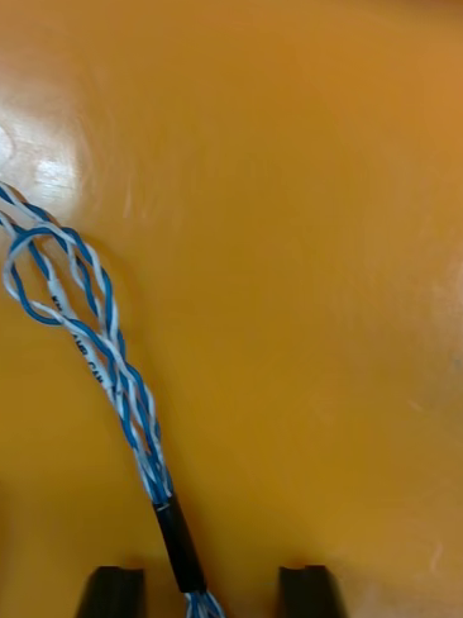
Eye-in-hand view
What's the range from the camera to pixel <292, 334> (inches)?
4 inches
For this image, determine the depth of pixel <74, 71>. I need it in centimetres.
9 centimetres
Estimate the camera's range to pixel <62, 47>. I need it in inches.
4 inches
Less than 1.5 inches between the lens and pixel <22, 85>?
No
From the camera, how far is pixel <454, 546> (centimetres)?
10 centimetres
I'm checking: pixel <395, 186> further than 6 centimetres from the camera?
Yes
